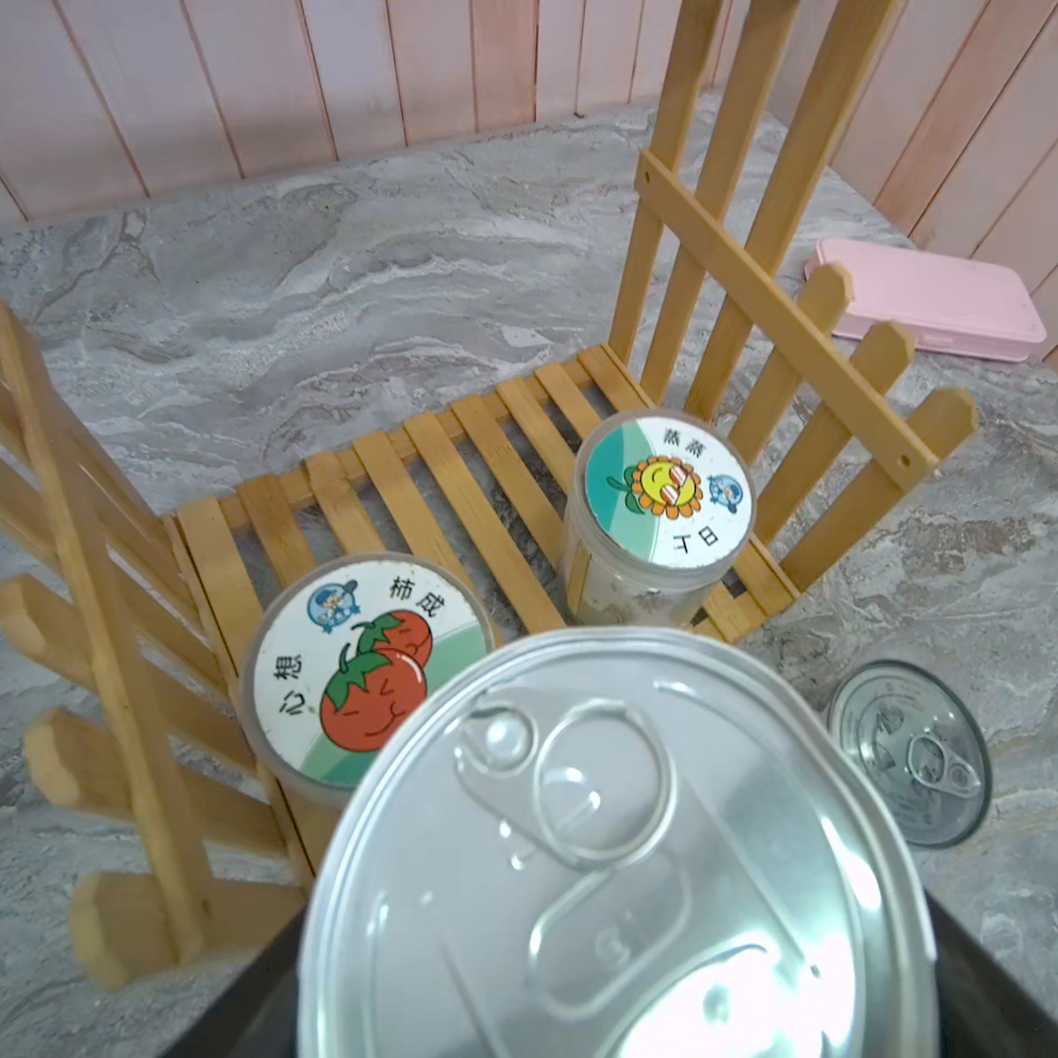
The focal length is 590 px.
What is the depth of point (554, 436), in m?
0.365
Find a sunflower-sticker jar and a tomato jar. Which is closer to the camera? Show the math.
Sunflower-sticker jar: pixel (662, 490), depth ≈ 25.6 cm
Tomato jar: pixel (375, 629), depth ≈ 20.7 cm
Comparison: 20.7 < 25.6
Closer: tomato jar
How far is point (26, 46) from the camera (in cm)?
36.1
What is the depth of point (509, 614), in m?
0.325
